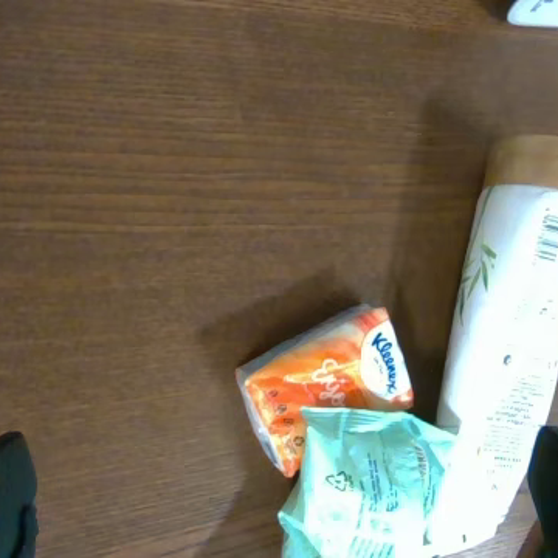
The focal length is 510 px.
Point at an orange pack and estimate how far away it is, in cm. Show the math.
Position in the image: (337, 366)
Edge pixels: (254, 427), (398, 349)
Span in pixels = √((398 - 254)² + (427 - 349)²) = 164 px
True span ≈ 7.6 cm
Distance from the camera = focal length · true span / span in pixels = 510 · 7.6 / 164 = 23.6 cm
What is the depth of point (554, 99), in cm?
30.2
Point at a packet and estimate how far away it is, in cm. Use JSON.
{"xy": [354, 513], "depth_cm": 21.3}
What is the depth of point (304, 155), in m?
0.25
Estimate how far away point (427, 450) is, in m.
0.23
